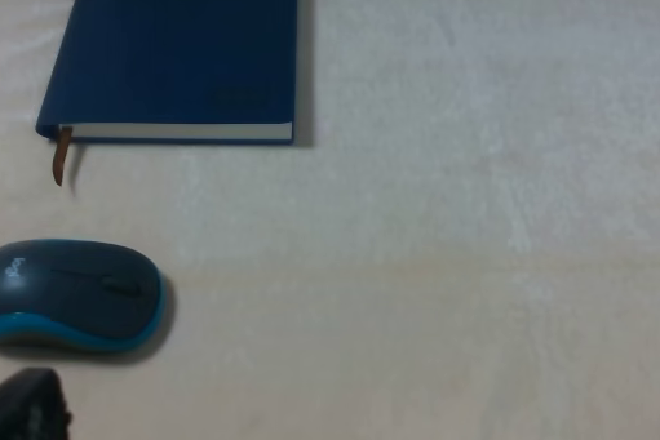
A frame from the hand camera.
If this photo were cropped to just its right half, would most of the navy notebook near x=177, y=50 survive the crop?
no

If this photo were placed immediately to the right of another photo, would the navy notebook near x=177, y=50 be closer to the join than to this photo's outer edge?
yes

